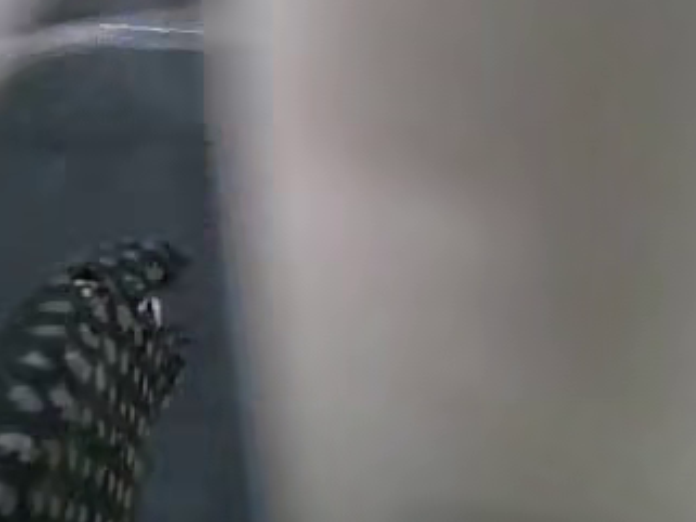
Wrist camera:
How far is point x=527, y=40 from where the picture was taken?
about 0.046 m
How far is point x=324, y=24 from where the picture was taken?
about 0.049 m
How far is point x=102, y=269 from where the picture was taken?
about 0.084 m
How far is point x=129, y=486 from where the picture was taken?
about 0.074 m
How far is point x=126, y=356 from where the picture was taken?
about 0.079 m
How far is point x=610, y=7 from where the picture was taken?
about 0.044 m
